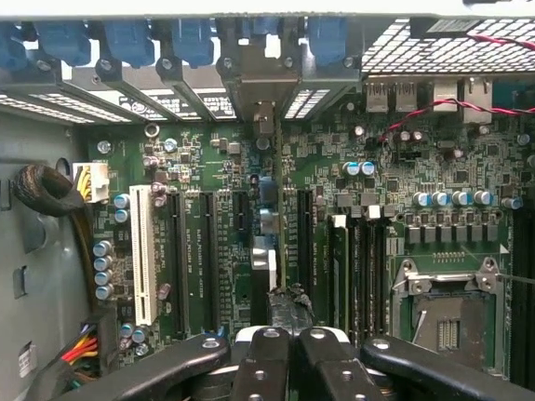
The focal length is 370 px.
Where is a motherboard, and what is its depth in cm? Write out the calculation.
Pixel: (389, 227)
Edge pixels: (94, 220), (512, 233)
Apparent size = sqrt((512 - 94)^2 + (233 - 220)^2) = 418 px
Real size ≈ 27.4 cm
Distance = focal length * real size / apparent size = 370 * 27.4 / 418 = 24.3 cm
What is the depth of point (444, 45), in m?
0.151
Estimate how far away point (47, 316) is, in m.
0.195
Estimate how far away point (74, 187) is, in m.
0.198
